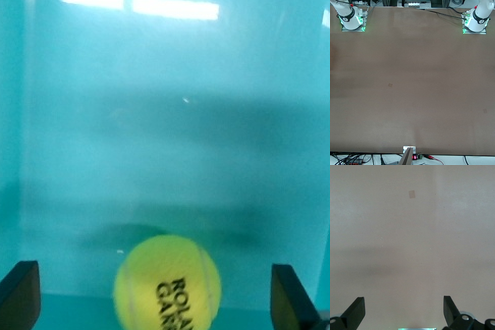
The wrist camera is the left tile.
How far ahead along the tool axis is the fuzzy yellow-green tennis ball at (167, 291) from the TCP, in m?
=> 0.060
